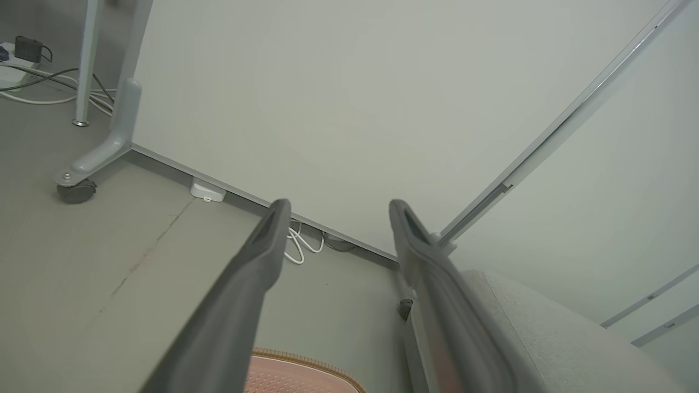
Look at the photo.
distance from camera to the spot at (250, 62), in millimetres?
roughly 602 mm
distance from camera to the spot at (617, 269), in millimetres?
roughly 1054 mm
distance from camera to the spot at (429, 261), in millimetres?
roughly 69 mm
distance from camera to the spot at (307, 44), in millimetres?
roughly 589 mm
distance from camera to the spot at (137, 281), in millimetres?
roughly 520 mm
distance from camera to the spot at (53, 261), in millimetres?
roughly 461 mm
